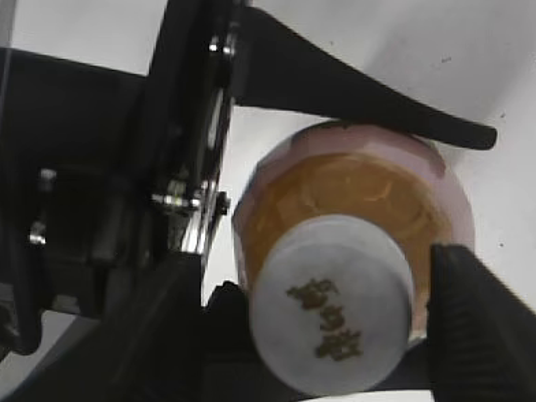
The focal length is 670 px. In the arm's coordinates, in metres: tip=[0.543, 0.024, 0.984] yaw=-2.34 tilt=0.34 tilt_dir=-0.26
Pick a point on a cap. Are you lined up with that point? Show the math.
Cap: pixel (332, 311)
Spot straight below the gripper: (316, 298)
Error right in the picture ≈ 0.005 m
Error up in the picture ≈ 0.003 m
Picture right, in the arm's axes = (cos(yaw), sin(yaw)) = (cos(-2.34), sin(-2.34)) = (-0.696, -0.718)
Picture up, in the arm's axes = (-sin(yaw), cos(yaw)) = (0.718, -0.696)
Move = error right × picture right + error up × picture up = 0.005 × (-0.696, -0.718) + 0.003 × (0.718, -0.696) = (-0.001, -0.006) m
Target = tip + move = (0.543, 0.024) + (-0.001, -0.006) = (0.542, 0.018) m
Distance to move = √((-0.001)² + (-0.006)²) = 0.006 m
Lined up (within 0.02 m)? 0.006 < 0.02, so yes
